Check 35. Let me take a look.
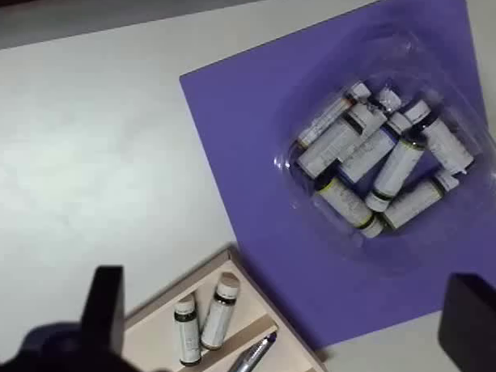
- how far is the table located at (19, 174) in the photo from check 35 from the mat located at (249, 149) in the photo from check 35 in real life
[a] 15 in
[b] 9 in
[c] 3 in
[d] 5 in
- b
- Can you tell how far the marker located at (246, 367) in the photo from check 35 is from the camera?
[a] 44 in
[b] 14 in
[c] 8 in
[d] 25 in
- d
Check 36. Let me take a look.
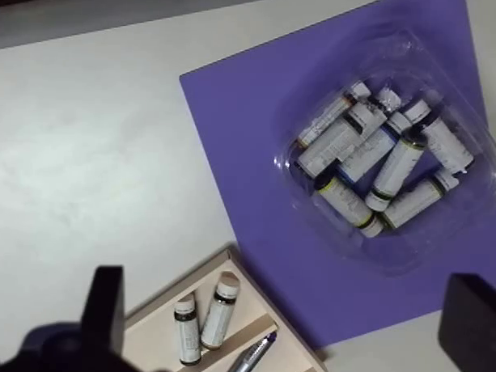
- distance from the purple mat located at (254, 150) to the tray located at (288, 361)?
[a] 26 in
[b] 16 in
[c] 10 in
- c
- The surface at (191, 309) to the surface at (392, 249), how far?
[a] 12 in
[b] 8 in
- b
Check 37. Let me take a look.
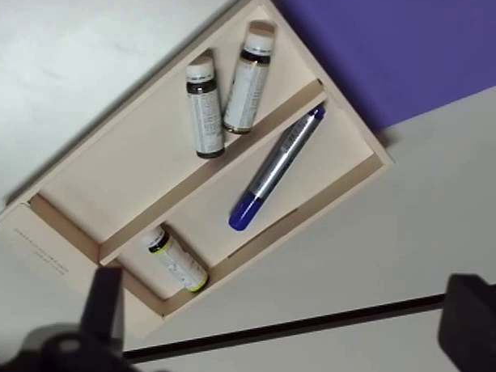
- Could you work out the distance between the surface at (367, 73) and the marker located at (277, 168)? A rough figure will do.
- 4 in.
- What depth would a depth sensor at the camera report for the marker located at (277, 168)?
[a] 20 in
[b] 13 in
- a
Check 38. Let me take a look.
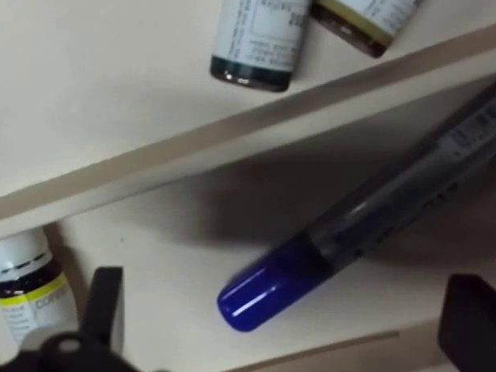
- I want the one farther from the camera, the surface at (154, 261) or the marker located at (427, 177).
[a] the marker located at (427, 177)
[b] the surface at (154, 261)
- b
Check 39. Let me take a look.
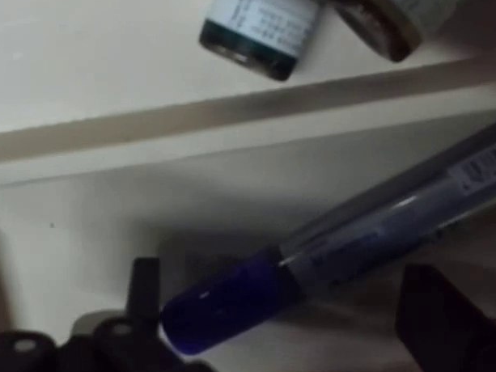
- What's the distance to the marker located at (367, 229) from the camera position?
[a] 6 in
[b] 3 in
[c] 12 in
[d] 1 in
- a
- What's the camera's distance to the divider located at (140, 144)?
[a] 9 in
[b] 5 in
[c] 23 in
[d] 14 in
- b
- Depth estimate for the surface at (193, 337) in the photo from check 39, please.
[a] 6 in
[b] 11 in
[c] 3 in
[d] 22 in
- a
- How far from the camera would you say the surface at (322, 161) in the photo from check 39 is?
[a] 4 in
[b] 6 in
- b
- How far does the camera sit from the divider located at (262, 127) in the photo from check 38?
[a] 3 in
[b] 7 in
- b
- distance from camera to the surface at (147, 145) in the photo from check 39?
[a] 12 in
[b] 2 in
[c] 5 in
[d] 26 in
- c
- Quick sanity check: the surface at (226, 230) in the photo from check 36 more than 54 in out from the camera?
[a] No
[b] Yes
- a
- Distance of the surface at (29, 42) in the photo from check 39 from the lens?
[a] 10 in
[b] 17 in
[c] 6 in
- c
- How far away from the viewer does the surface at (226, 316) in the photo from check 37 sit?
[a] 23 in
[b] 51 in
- a
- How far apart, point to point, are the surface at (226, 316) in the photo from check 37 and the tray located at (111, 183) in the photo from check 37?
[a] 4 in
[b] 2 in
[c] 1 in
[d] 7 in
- d
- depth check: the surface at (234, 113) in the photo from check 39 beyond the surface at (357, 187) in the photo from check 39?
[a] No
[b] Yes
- a
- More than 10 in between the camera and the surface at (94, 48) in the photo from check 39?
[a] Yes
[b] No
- b
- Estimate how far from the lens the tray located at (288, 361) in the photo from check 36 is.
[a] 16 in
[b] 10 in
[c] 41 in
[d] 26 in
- d
